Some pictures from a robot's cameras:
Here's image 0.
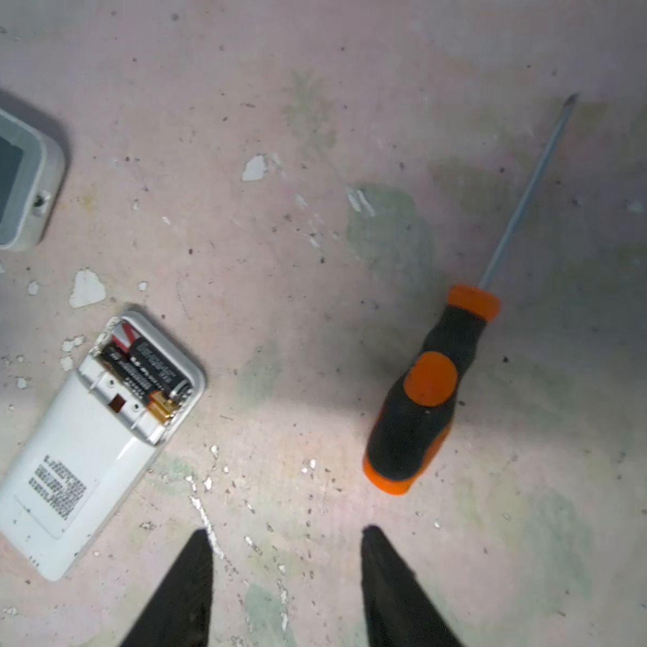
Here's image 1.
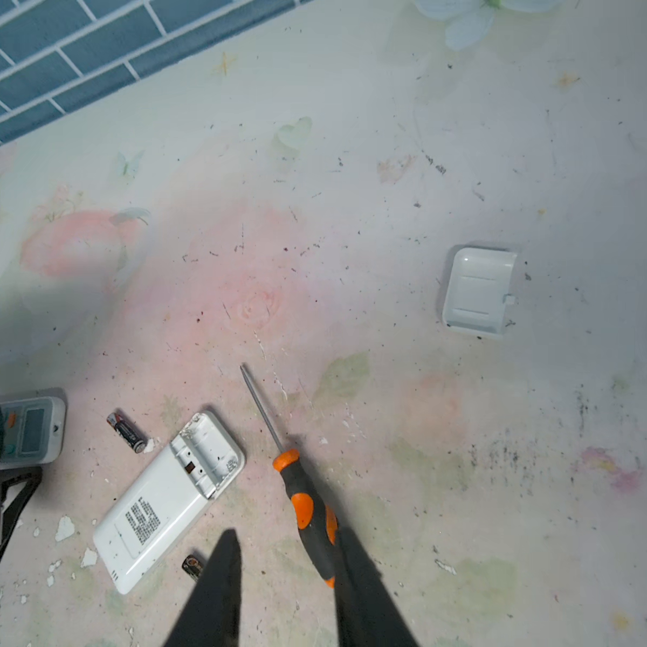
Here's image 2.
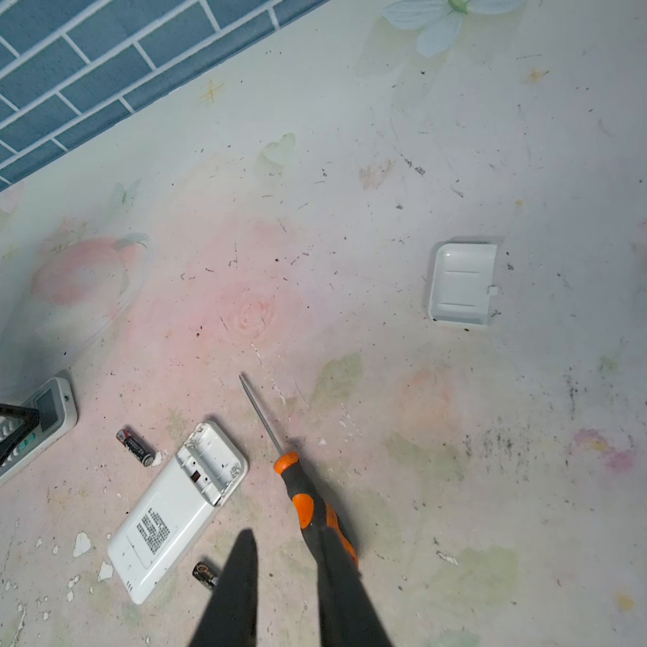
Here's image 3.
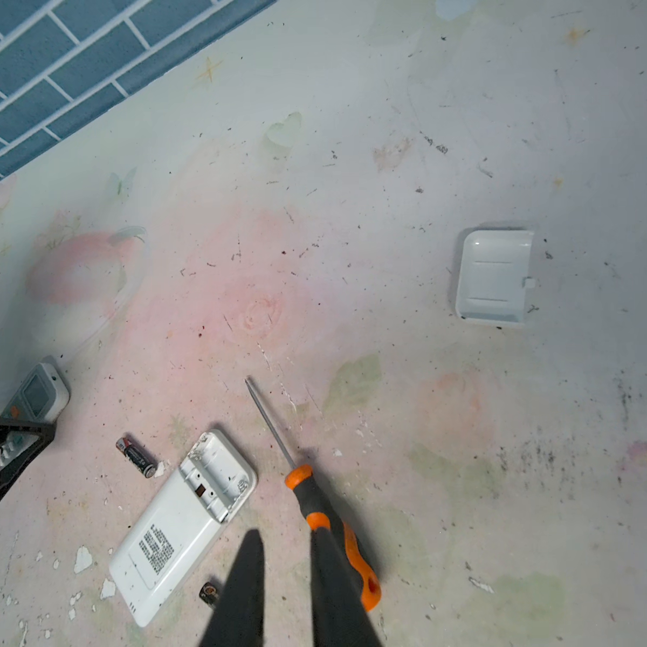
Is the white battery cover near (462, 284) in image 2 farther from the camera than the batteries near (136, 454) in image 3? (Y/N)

N

